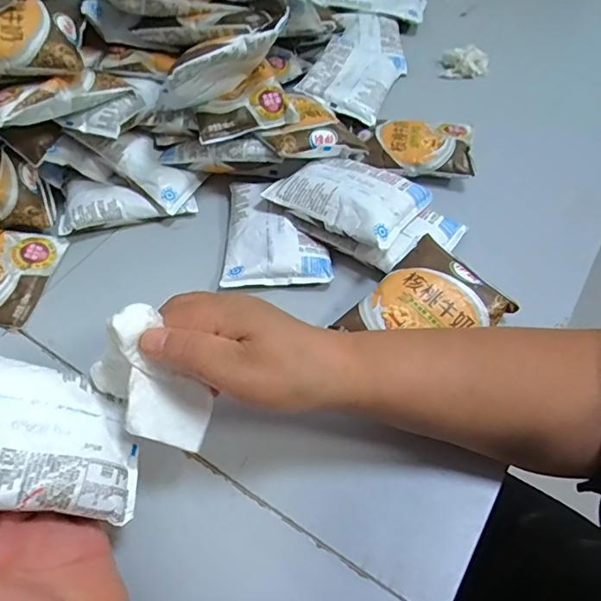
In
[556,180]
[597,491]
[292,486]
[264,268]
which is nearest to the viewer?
[597,491]

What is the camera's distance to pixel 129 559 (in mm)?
308

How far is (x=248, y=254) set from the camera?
44.6 cm

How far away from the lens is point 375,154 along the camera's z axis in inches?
20.02

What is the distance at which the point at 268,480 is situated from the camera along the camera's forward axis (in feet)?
1.136

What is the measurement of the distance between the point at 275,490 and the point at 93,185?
337 mm

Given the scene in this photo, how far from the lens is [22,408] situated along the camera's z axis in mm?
284

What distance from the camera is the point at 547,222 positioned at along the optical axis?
50.49 inches

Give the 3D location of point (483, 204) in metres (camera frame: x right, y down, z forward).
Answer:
(0.479, -0.253, 1.307)

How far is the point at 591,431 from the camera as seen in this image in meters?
0.293

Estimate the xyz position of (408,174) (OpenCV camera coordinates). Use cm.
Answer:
(10.9, -12.7, 50.3)

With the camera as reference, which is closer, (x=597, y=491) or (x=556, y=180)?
(x=597, y=491)

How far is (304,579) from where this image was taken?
1.019ft

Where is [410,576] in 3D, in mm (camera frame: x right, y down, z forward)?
(69, 172, 311)

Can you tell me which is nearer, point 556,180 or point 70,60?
point 70,60

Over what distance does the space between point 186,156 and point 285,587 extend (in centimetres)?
37.7

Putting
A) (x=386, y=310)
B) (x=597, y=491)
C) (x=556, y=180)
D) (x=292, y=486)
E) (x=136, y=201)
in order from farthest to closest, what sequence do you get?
1. (x=556, y=180)
2. (x=136, y=201)
3. (x=386, y=310)
4. (x=292, y=486)
5. (x=597, y=491)

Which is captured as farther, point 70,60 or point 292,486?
point 70,60

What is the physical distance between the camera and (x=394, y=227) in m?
0.423

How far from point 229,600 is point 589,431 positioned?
0.239 m

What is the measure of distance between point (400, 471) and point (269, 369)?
141 mm

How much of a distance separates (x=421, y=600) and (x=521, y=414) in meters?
0.129

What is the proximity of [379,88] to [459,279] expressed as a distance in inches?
10.92
